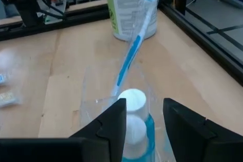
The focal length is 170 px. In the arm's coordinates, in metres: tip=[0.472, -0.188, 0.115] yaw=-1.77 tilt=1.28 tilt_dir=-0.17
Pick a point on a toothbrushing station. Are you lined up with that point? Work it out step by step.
Toothbrushing station: at (134, 102)
Going straight down, the gripper lands at: (145, 117)
Error right in the picture ≈ -0.007 m
Error up in the picture ≈ 0.009 m
Picture right, in the arm's axes = (cos(yaw), sin(yaw)) = (cos(-1.77), sin(-1.77)) = (-0.198, -0.980)
Picture up, in the arm's axes = (-sin(yaw), cos(yaw)) = (0.980, -0.198)
Move = error right × picture right + error up × picture up = -0.007 × (-0.198, -0.980) + 0.009 × (0.980, -0.198) = (0.010, 0.005) m
Target = tip + move = (0.472, -0.188) + (0.010, 0.005) = (0.482, -0.183) m
Length of the move = √(0.010² + 0.005²) = 0.011 m
Lined up (within 0.02 m)? 0.011 < 0.02, so yes
